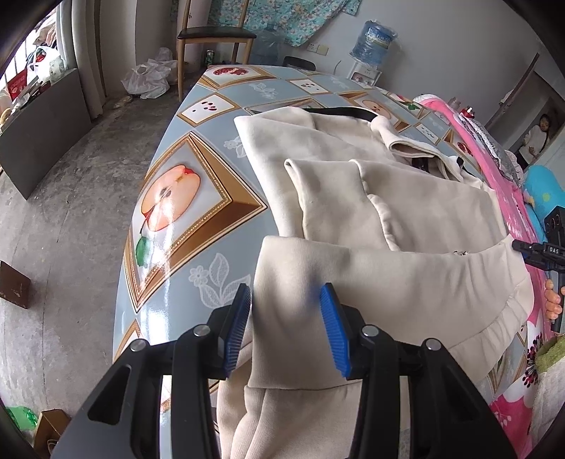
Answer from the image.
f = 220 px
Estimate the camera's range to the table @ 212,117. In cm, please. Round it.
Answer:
21 cm.
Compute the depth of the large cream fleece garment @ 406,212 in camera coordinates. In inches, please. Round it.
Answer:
8 in.
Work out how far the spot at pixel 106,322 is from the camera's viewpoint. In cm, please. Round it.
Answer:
43 cm.
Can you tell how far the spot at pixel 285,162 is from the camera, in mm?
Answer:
165 mm.
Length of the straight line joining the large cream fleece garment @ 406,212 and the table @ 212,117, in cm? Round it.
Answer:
24 cm.
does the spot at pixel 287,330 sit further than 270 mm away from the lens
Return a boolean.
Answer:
False
